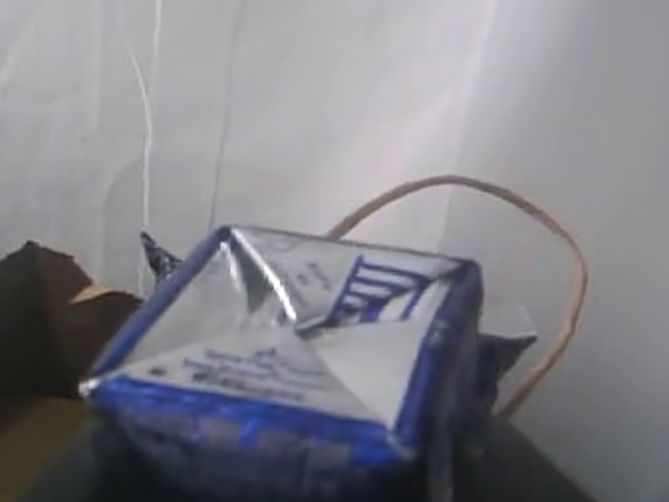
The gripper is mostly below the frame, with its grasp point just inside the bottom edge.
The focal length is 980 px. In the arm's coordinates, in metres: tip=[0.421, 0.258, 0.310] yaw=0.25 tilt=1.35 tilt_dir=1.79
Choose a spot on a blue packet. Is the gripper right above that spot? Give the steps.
Blue packet: at (280, 395)
Spot straight below the gripper: (273, 493)
Offset right in the picture ≈ -0.003 m
Offset up in the picture ≈ -0.007 m, ignoring height (the point only appears above the landing spot because of the viewpoint)
Picture right, in the arm's axes = (cos(yaw), sin(yaw)) = (cos(0.25), sin(0.25)) = (0.969, 0.247)
Picture up, in the arm's axes = (-sin(yaw), cos(yaw)) = (-0.247, 0.969)
Move = offset right * picture right + offset up * picture up = -0.003 * (0.969, 0.247) + (-0.007) * (-0.247, 0.969) = (-0.001, -0.008) m
New position = tip + move = (0.421, 0.258) + (-0.001, -0.008) = (0.420, 0.250) m
Length of the move = sqrt((-0.001)^2 + (-0.008)^2) = 0.008 m
Lined up (within 0.02 m)? 0.008 < 0.02, so yes
